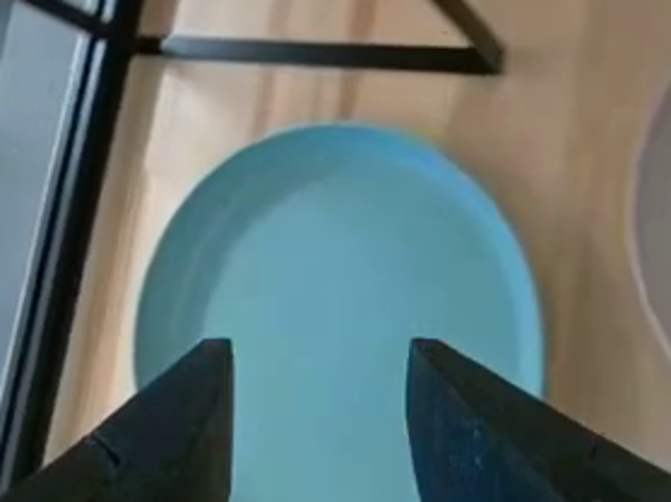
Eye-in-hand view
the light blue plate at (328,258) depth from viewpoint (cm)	33.9
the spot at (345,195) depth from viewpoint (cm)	33.9
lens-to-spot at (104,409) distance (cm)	38.9
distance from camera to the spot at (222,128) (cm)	37.8
